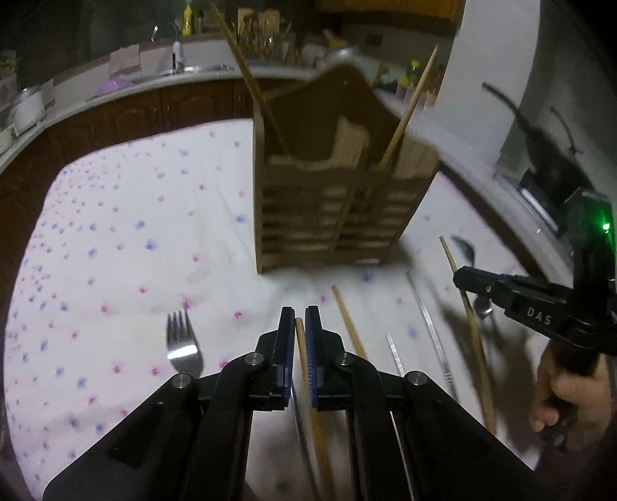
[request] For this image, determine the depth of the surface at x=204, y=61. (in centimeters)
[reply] 107.0
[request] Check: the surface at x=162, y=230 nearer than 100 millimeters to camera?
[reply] nope
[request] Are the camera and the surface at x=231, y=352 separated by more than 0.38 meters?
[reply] nope
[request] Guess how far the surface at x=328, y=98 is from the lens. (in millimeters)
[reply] 167
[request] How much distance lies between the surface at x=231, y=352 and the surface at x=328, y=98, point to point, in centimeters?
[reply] 22.0
